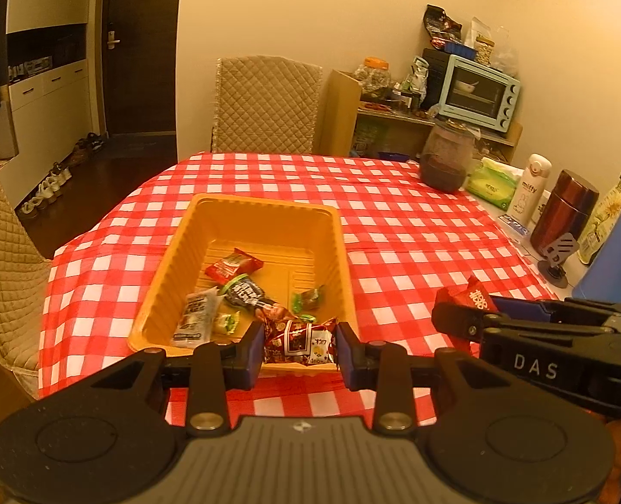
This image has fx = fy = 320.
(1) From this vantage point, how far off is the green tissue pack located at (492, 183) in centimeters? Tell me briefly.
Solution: Maybe 75.4cm.
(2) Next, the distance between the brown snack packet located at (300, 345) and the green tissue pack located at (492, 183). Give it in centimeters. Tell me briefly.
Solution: Estimated: 81.6cm.
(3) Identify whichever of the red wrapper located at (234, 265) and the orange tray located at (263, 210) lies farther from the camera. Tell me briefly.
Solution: The orange tray is deeper.
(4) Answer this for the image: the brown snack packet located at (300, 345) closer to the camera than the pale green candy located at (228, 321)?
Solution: yes
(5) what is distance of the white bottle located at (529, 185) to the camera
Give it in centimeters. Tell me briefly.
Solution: It's 62.1cm away.
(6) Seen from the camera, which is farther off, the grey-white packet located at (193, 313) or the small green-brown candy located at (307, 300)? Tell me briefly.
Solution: I'd go with the small green-brown candy.
